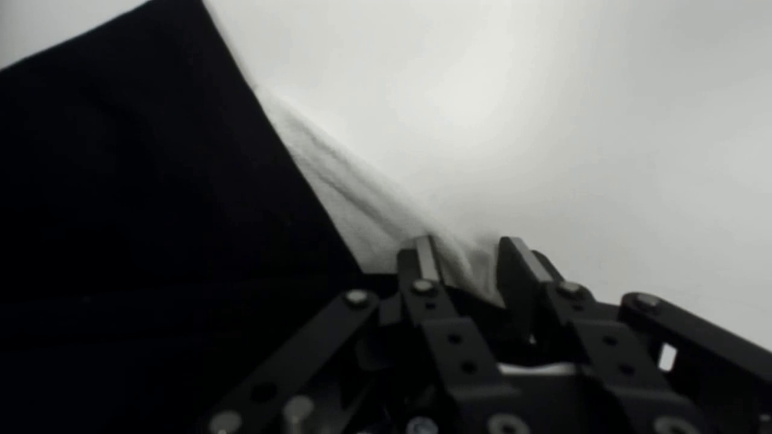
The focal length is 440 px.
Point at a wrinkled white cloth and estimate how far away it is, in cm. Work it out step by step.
Pixel: (379, 217)
Opposite edges: (345, 242), (388, 179)
Apparent span = sqrt((388 - 345)**2 + (242 - 179)**2) = 76 px
True span ~ 3.1 cm
Depth = focal length * true span / apparent span = 440 * 3.1 / 76 = 17.9 cm
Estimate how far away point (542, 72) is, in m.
0.176
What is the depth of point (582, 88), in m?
0.174
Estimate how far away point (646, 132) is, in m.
0.171
